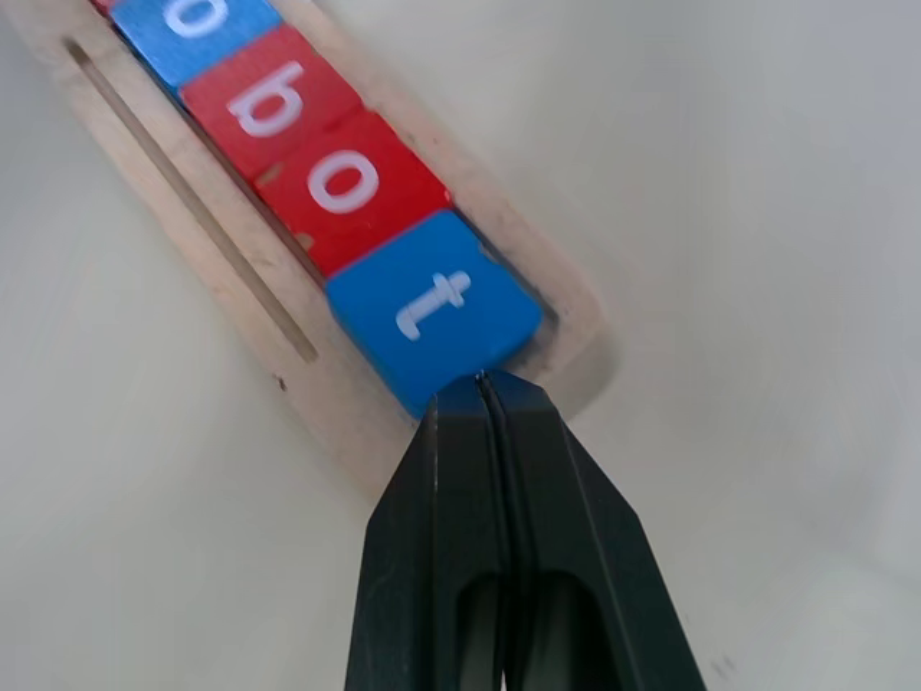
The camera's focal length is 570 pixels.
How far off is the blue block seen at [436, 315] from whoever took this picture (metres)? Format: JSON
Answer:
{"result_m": 0.109}
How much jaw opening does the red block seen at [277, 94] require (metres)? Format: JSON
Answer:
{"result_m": 0.032}
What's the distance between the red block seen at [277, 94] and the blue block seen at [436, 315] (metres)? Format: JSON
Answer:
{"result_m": 0.069}
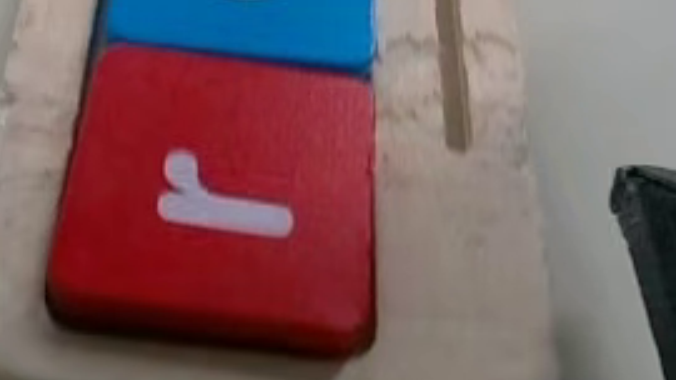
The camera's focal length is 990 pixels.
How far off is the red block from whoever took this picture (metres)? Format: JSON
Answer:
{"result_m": 0.092}
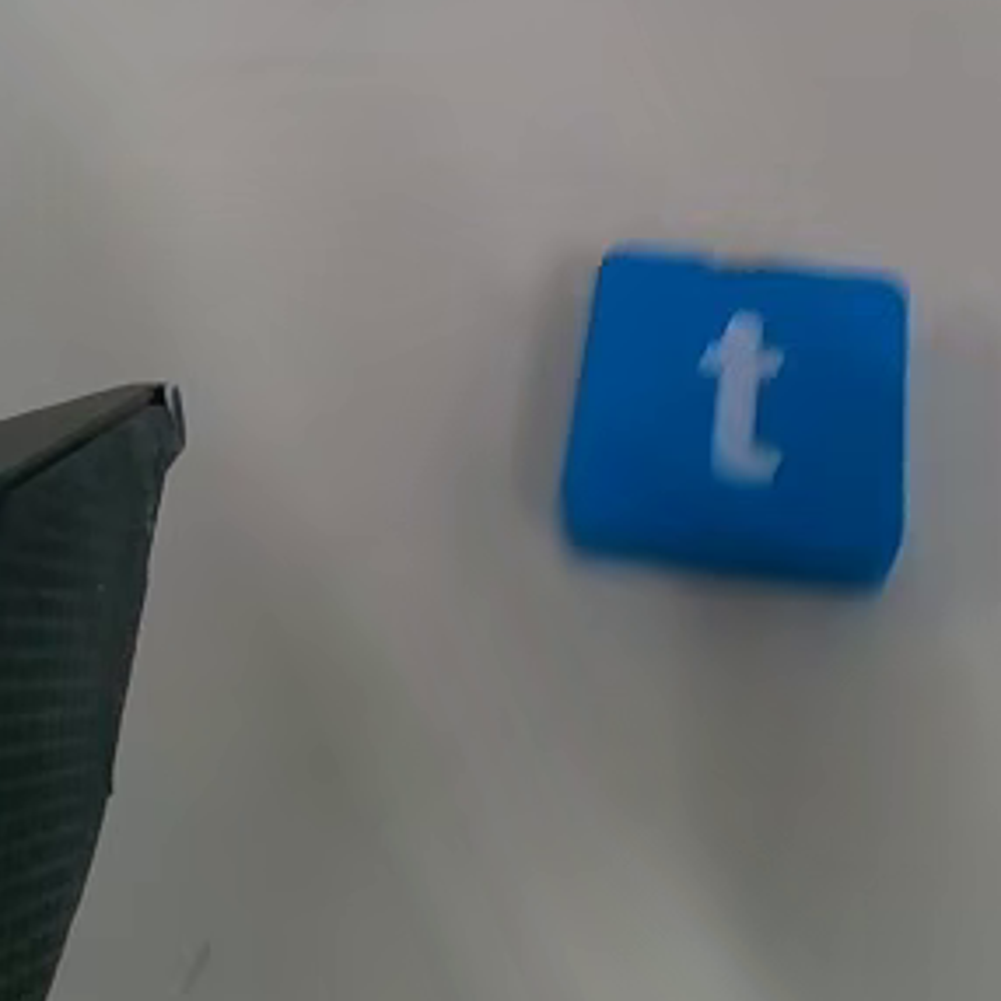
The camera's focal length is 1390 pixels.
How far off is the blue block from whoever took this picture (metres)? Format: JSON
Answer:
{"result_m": 0.136}
